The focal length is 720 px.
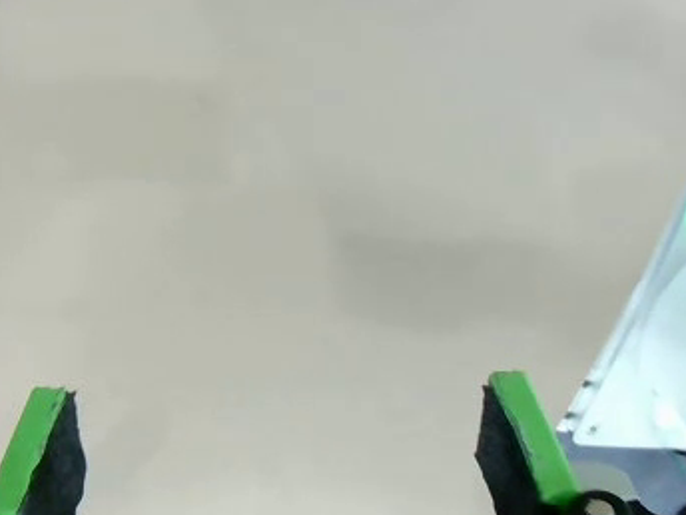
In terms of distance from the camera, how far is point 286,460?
0.31 m

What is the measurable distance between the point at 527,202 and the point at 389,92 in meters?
0.07

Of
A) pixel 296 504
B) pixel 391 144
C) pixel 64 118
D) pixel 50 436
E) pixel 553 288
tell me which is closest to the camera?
pixel 50 436

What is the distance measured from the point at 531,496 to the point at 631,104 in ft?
0.69

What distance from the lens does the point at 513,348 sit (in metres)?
0.31

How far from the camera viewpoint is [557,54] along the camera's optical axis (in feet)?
0.84

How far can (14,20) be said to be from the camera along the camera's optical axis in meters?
0.21

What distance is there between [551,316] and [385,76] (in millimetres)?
134

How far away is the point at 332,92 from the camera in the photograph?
0.800 ft

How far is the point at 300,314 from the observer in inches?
11.01

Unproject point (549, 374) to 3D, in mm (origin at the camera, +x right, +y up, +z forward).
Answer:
(96, -55, 325)

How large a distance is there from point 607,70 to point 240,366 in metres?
0.19

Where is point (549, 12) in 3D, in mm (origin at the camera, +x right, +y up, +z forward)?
(77, 88, 249)

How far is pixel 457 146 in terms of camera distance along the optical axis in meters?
0.26

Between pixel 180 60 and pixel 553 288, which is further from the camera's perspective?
pixel 553 288

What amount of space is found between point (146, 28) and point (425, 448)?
0.723ft

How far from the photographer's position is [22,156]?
0.747ft

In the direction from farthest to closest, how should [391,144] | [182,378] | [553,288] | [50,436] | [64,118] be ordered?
[553,288]
[182,378]
[391,144]
[64,118]
[50,436]

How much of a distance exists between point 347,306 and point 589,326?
117 mm

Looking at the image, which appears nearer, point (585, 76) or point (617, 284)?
point (585, 76)

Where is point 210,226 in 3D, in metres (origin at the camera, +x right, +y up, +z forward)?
(-0.047, 0.011, 0.255)

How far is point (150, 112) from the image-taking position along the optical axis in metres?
0.23

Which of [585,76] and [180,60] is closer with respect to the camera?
[180,60]
